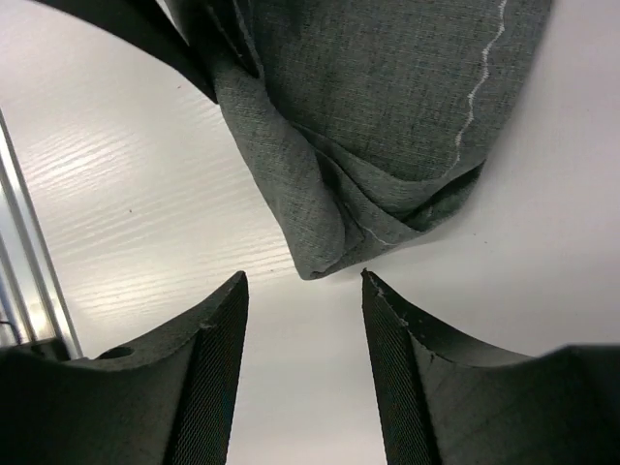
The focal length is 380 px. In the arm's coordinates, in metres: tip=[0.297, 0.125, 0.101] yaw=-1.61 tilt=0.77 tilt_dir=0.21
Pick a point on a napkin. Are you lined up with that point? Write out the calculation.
Napkin: at (320, 232)
Where the gripper would land if lowered straight down: (327, 259)
Error right in the picture ≈ -0.004 m
Error up in the picture ≈ 0.014 m
Picture right, in the arm's axes = (cos(yaw), sin(yaw)) = (cos(-1.61), sin(-1.61)) = (-0.039, -0.999)
Picture up, in the arm's axes = (-sin(yaw), cos(yaw)) = (0.999, -0.039)
Move = error right * picture right + error up * picture up = -0.004 * (-0.039, -0.999) + 0.014 * (0.999, -0.039) = (0.014, 0.003) m
Goal = tip + move = (0.297, 0.125) + (0.014, 0.003) = (0.311, 0.128) m
Distance to move = sqrt(0.014^2 + 0.003^2) = 0.014 m
Lined up (within 0.02 m)? 0.014 < 0.02, so yes
